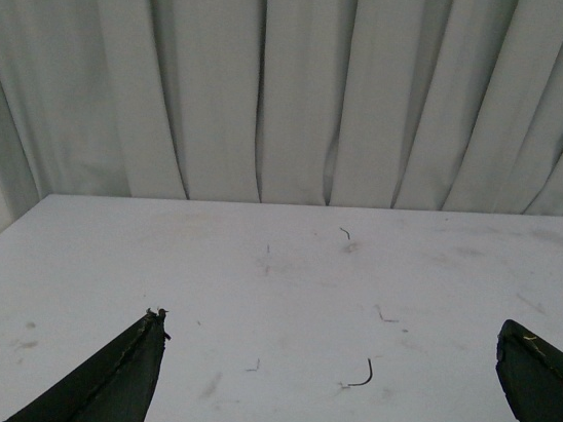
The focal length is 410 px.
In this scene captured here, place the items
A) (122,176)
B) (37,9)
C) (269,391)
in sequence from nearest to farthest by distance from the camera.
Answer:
(269,391)
(37,9)
(122,176)

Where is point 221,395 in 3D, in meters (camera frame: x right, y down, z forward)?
(-0.056, 0.172, 0.374)

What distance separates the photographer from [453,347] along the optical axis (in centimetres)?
43.5

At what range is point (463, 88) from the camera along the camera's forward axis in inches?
22.95

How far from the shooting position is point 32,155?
0.668 metres

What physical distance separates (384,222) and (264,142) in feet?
0.765

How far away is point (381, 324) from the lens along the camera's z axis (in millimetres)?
462

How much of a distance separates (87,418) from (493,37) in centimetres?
64.5

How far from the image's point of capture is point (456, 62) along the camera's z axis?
0.559 meters

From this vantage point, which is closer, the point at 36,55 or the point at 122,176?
the point at 36,55

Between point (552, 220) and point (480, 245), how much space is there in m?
0.185

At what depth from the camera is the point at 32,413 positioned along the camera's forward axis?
0.065m

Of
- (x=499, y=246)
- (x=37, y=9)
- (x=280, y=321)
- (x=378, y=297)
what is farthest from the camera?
(x=499, y=246)

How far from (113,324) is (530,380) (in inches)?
17.67

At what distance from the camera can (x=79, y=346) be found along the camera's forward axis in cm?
42.2

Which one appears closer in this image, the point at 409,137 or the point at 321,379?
the point at 321,379

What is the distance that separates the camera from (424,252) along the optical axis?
1.953ft

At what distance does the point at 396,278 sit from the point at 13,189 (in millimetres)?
591

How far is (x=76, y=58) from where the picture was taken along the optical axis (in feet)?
1.918

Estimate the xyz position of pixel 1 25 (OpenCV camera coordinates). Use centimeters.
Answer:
(-37.2, -24.7, 55.8)

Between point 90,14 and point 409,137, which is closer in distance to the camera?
point 90,14

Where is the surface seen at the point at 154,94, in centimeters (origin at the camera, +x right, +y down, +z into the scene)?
(-18.1, -16.6, 59.5)

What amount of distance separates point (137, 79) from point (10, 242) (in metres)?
0.297
